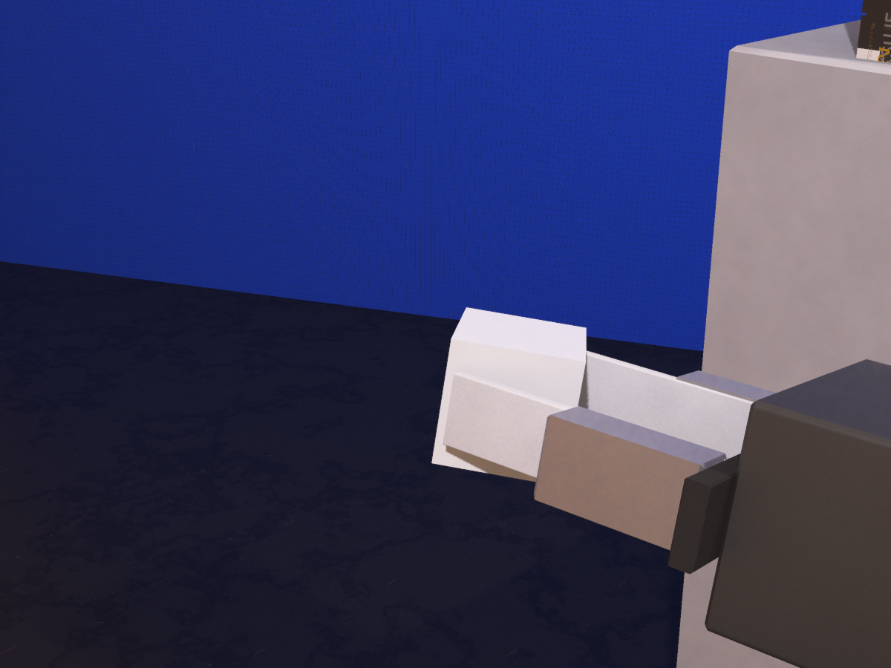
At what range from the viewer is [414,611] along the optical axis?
6.633 feet

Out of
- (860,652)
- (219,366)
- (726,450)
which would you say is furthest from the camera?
(219,366)

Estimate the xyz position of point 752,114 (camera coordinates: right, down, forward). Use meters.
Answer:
(0.235, -0.168, 1.007)

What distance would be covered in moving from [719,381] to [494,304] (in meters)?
2.760

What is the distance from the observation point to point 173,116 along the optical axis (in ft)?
10.567

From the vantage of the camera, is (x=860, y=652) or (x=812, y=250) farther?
(x=812, y=250)

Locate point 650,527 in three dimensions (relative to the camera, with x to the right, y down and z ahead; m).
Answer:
(0.045, 0.043, 0.291)

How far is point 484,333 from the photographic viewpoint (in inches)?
13.64

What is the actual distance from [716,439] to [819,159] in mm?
673

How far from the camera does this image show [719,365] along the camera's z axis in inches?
43.00

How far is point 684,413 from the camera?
1.178 ft

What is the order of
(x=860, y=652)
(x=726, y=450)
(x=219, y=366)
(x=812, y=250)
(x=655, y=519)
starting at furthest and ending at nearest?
(x=219, y=366)
(x=812, y=250)
(x=726, y=450)
(x=655, y=519)
(x=860, y=652)

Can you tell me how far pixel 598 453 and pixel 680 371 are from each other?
263.3 cm

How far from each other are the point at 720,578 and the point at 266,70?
2929mm

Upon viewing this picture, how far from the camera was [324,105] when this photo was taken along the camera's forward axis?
121.26 inches

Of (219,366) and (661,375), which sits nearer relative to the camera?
(661,375)

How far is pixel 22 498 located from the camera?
7.692 ft

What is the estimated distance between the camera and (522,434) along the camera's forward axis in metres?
0.321

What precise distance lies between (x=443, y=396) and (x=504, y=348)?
2.0 centimetres

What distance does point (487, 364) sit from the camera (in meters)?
0.335

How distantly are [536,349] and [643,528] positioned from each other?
0.209 ft

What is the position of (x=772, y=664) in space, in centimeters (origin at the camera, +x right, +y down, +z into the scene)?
(28.2, 28.6, 113.6)

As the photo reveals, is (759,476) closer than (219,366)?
Yes
